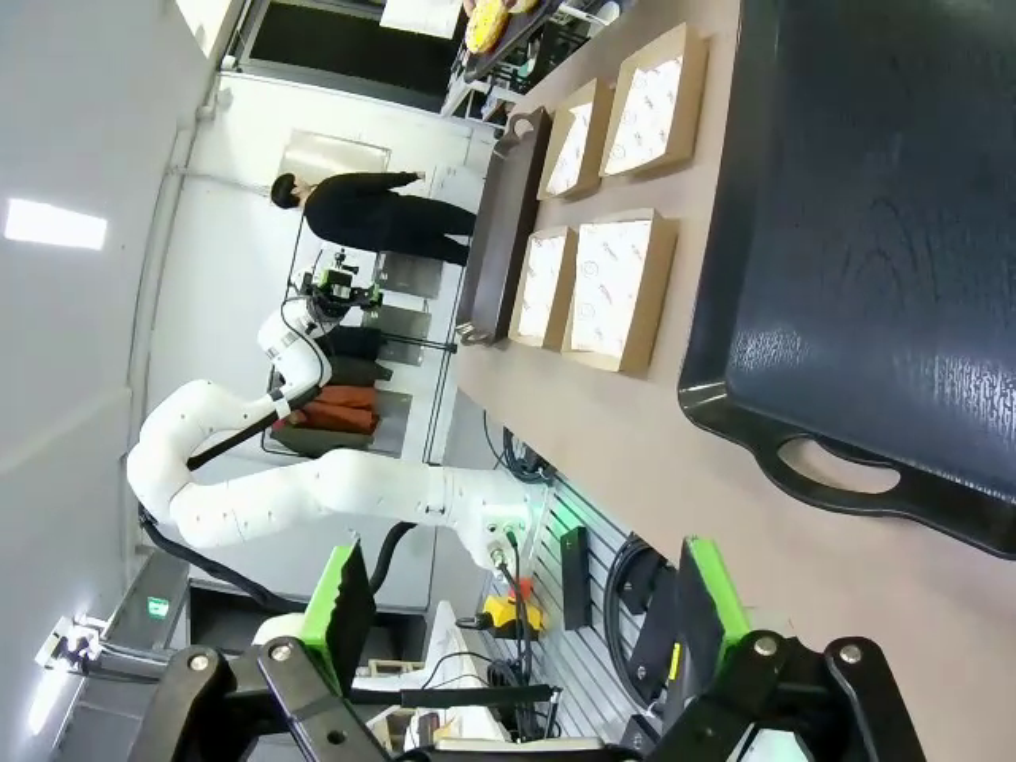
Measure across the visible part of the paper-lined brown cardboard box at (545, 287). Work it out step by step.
True span ≈ 14.5 cm
Edge pixels: (534, 344), (557, 229)
Span in the image = sqrt((557 - 534)^2 + (344 - 229)^2) = 117 px
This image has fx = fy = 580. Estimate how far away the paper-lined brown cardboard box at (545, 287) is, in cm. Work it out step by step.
Distance from the camera = focal length * true span / span in the image = 580 * 14.5 / 117 = 71.9 cm
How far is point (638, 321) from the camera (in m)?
0.485
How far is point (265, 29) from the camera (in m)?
3.877
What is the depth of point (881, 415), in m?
0.256
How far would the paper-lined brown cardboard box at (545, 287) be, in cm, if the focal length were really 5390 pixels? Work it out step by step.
Distance from the camera = focal length * true span / span in the image = 5390 * 14.5 / 117 = 668.0 cm
